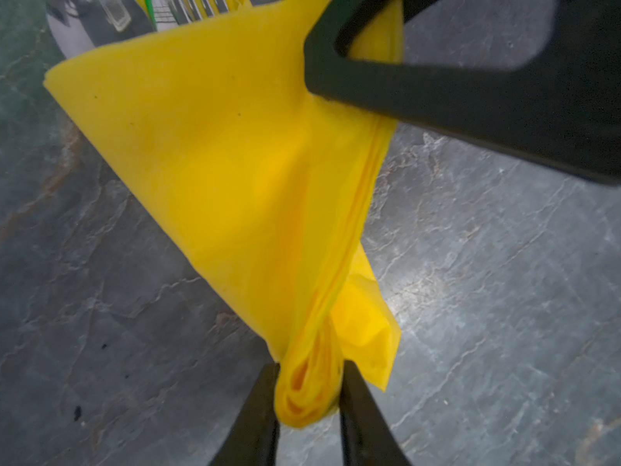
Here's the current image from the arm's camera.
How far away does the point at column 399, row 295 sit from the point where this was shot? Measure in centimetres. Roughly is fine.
Around 13 centimetres
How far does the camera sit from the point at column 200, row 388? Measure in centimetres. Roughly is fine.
Around 12 centimetres
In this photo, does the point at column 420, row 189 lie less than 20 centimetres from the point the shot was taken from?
Yes
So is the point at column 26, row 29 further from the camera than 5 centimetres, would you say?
Yes
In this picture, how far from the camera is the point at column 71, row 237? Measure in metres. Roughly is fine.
Around 0.11 metres
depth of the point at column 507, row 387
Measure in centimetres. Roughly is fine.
Around 14 centimetres
